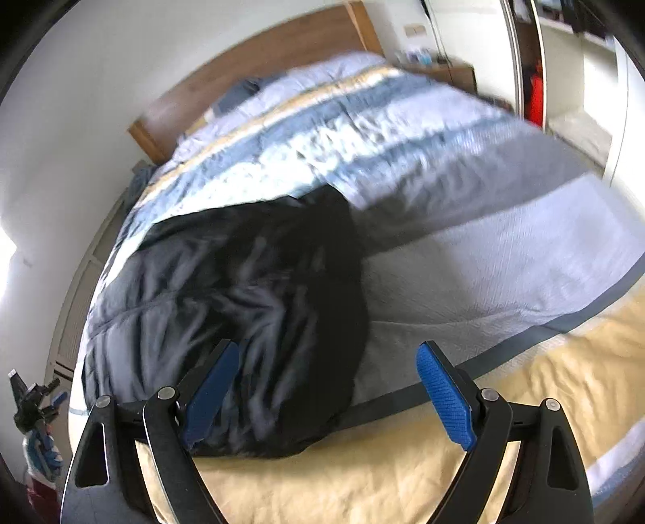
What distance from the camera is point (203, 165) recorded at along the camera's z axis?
0.91 metres

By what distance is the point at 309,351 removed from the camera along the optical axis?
0.579ft

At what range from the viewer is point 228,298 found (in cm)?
21.7

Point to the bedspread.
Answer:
(544, 363)

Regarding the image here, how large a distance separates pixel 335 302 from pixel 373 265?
13.6 cm

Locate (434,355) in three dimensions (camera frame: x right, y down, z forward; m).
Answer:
(0.044, 0.033, 0.092)

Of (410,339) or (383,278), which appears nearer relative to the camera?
(410,339)

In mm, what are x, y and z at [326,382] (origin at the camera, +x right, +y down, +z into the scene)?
(-1, 81, 174)

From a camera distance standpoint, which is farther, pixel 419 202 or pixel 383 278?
pixel 419 202

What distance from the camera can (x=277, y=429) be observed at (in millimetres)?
161

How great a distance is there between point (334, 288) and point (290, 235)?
78mm

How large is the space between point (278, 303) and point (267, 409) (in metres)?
0.09

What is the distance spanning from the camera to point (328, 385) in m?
0.17

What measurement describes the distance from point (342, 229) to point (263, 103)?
1.19 meters

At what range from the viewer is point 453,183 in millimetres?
341

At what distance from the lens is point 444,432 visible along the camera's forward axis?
0.624 feet

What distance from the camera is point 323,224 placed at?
0.925 feet

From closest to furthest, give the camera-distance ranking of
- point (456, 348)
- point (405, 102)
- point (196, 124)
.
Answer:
point (456, 348), point (405, 102), point (196, 124)
